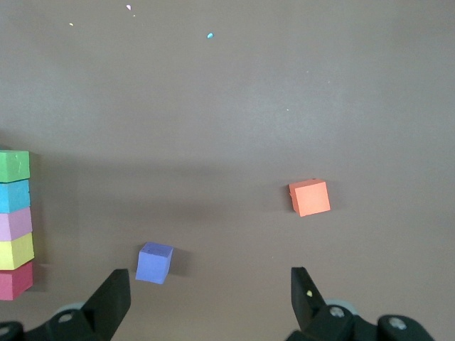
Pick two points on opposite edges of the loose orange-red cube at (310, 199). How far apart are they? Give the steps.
Actual size ≈ 6.9 cm
Opposite edges: (306, 180), (313, 213)
Apparent size = √((313 - 306)² + (213 - 180)²) = 34 px
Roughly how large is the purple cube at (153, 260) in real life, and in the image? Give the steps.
Actual size ≈ 7.9 cm
Opposite edges: (150, 281), (157, 244)
Apparent size = √((157 - 150)² + (281 - 244)²) = 38 px
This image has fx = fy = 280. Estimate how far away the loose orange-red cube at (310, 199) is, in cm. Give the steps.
Depth = focal length · actual size / apparent size = 280 · 6.9 / 34 = 56.8 cm
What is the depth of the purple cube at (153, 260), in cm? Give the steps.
Depth = focal length · actual size / apparent size = 280 · 7.9 / 38 = 58.2 cm
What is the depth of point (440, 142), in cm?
57.8
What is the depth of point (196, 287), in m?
0.63
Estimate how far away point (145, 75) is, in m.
0.57
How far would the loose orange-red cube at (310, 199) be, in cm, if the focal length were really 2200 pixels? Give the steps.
Depth = focal length · actual size / apparent size = 2200 · 6.9 / 34 = 446.5 cm
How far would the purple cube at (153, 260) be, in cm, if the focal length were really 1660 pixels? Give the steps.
Depth = focal length · actual size / apparent size = 1660 · 7.9 / 38 = 345.1 cm
